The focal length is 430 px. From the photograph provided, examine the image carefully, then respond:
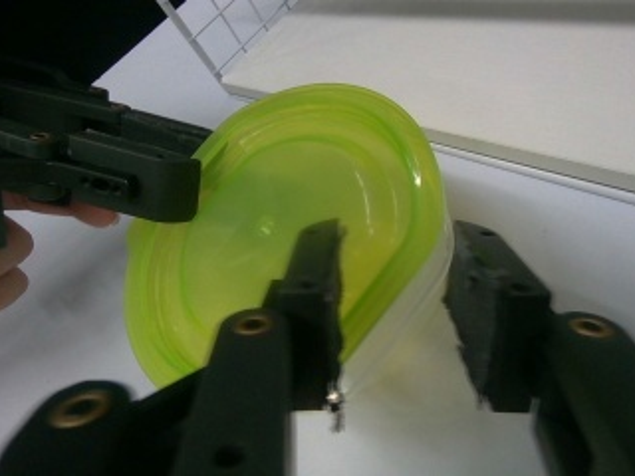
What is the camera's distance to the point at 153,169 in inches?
4.85

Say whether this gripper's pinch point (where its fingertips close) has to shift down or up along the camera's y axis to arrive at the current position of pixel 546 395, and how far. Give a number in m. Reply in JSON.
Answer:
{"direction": "down", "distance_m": 0.019}

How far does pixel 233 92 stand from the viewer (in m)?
0.306

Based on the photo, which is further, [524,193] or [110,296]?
[110,296]

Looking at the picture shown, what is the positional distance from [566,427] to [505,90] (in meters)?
0.162

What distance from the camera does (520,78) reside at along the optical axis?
18.4cm

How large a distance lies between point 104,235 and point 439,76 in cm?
22.2

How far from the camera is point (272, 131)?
0.146 m

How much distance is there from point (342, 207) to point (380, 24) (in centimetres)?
18.3

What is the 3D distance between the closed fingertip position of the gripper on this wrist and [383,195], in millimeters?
18

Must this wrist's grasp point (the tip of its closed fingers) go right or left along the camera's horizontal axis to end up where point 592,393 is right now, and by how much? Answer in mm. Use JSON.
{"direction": "right", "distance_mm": 18}

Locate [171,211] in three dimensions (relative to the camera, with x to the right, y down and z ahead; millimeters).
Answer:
(-44, -8, 134)

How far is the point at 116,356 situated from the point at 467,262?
0.190 m

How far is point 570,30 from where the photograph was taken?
0.187m

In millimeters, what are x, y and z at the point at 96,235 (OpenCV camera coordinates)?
(-141, -2, 287)

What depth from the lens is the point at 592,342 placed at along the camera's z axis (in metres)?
0.063

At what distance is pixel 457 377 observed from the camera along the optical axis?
0.462 feet

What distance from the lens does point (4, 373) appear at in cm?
24.6

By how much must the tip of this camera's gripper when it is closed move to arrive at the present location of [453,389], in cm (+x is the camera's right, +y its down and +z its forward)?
(2.7, 4.4, 2.8)

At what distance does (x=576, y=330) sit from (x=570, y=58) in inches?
6.32

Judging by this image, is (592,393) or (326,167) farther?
(326,167)

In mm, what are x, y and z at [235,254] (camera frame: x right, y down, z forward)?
(-26, 6, 143)

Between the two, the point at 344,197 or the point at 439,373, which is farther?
the point at 439,373

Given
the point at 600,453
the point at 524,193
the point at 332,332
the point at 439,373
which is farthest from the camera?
the point at 524,193

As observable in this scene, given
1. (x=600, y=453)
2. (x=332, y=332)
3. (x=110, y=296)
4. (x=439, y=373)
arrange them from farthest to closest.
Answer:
(x=110, y=296), (x=439, y=373), (x=332, y=332), (x=600, y=453)

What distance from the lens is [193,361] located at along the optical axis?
0.129 m

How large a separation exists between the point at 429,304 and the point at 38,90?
176mm
